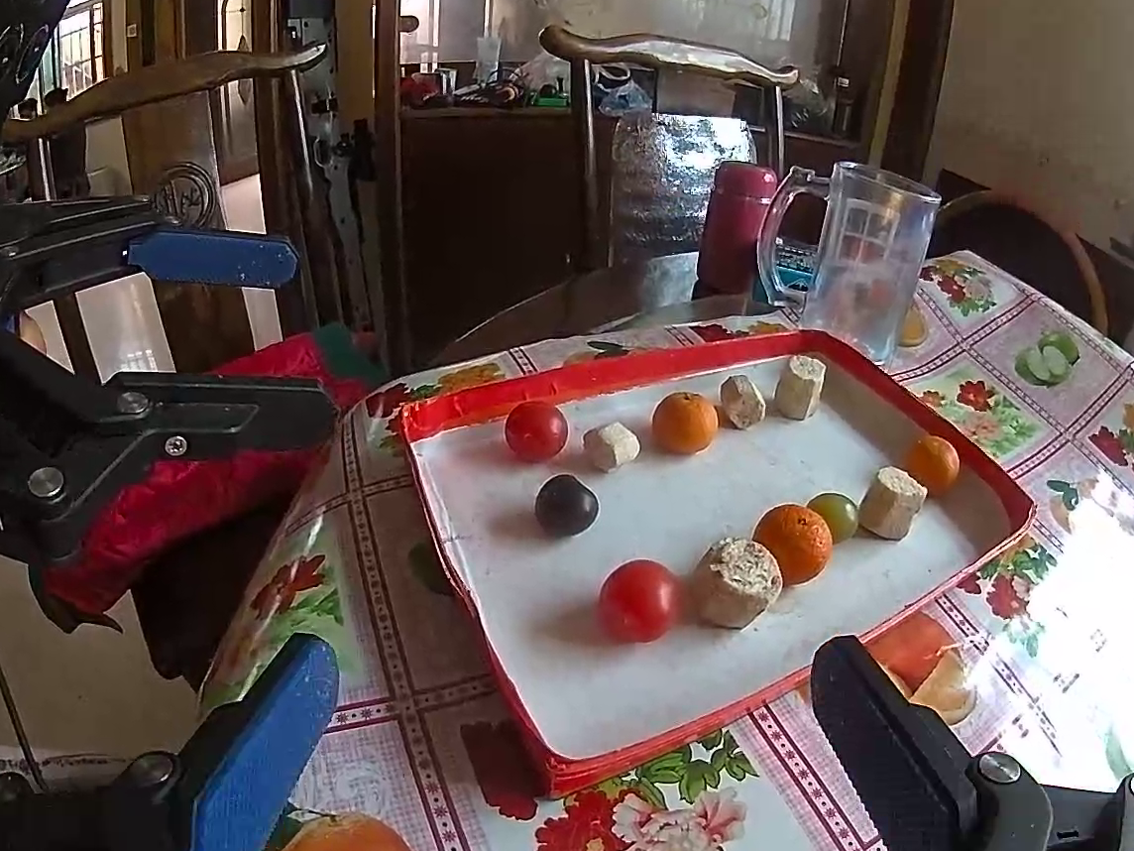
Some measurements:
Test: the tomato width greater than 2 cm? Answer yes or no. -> Yes.
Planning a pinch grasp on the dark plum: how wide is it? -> 2.7 cm.
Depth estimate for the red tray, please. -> 34.5 cm.
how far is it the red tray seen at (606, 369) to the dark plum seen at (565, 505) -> 11.0 cm.
